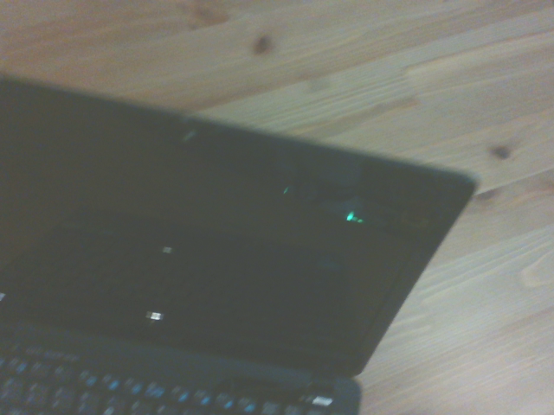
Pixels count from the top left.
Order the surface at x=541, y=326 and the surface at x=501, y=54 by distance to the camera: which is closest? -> surface at x=541, y=326
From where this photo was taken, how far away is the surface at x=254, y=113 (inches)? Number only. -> 18.6
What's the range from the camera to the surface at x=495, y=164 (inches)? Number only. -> 18.8
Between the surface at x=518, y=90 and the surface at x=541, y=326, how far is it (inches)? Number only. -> 8.8
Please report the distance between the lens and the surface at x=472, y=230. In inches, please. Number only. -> 17.8
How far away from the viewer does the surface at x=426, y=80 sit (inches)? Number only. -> 19.6
